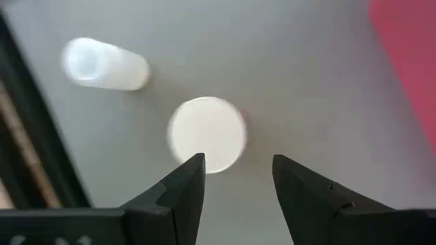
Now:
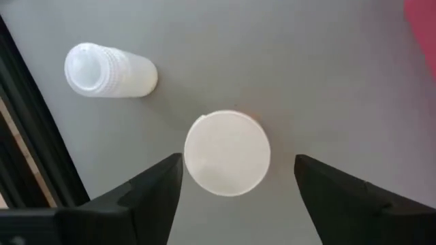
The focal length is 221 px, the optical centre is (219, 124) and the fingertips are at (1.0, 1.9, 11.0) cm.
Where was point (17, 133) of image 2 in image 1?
[16, 125]
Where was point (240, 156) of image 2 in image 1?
[218, 139]
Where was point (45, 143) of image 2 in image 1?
[44, 135]
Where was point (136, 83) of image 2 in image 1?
[130, 76]
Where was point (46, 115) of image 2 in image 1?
[45, 108]
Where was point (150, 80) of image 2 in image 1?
[143, 75]
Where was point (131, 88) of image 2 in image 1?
[125, 81]
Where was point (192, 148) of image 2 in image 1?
[177, 133]
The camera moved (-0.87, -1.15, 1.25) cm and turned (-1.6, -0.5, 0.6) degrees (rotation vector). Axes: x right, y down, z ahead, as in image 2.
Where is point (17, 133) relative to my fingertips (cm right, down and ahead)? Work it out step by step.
Match in image 1: (16, 125)
Lens distortion: small
Without the rotation = (16, 125) rotated by (1.6, 0.5, -0.6) degrees = (19, 121)
Disparity in y = 121 - 133 = -12 px
Pixels from centre = 121 - 124 = -3 px
Depth = (focal length × move down - pixels from centre × move ahead) / disparity = (221 × (-1.15) - (-3) × 1.25) / (-12) = (-254.15 - (-3.75)) / (-12) = -250.4 / (-12) = 20.9 cm
Right of the camera ≈ -19.4 cm
Down from the camera ≈ 0.9 cm
Offset = (right, down, depth) - fingertips = (-19.4, 0.9, 20.9) - (1.0, 1.9, 11.0) = (-20.4, -1.0, 9.9) cm
Between the fingers? no
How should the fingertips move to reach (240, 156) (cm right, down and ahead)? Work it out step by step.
Match in image 1: (218, 139)
Lens distortion: small
Without the rotation = (218, 139) rotated by (1.6, 0.5, -0.6) degrees = (220, 133)
Disparity in y = 133 - 156 = -23 px
Pixels from centre = 133 - 124 = 9 px
Depth = (focal length × move down - pixels from centre × move ahead) / disparity = (221 × (-1.15) - 9 × 1.25) / (-23) = (-254.15 - 11.25) / (-23) = -265.4 / (-23) = 11.5 cm
Right of the camera = (x - centre x) × depth / focal length = (240 - 219) × 11.5 / 221 = 1.1 cm
Down from the camera = (y - centre y) × depth / focal length = (156 - 124) × 11.5 / 221 = 1.7 cm
Offset = (right, down, depth) - fingertips = (1.1, 1.7, 11.5) - (1.0, 1.9, 11.0) = (0.1, -0.2, 0.5) cm
Between the fingers? maybe
